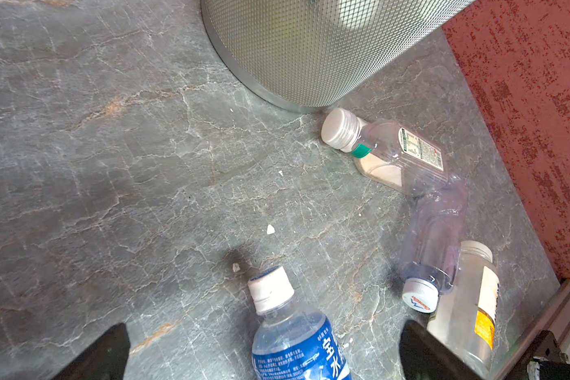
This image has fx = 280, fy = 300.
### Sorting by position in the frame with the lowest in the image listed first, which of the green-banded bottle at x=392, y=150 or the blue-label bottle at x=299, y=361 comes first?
the blue-label bottle

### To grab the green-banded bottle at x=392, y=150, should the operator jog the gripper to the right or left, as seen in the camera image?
right

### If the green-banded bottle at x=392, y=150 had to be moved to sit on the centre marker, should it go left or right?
left

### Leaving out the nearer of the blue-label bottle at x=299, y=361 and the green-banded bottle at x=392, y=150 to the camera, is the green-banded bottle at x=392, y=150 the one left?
yes

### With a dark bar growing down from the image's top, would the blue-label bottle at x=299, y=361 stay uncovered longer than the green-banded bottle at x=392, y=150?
yes

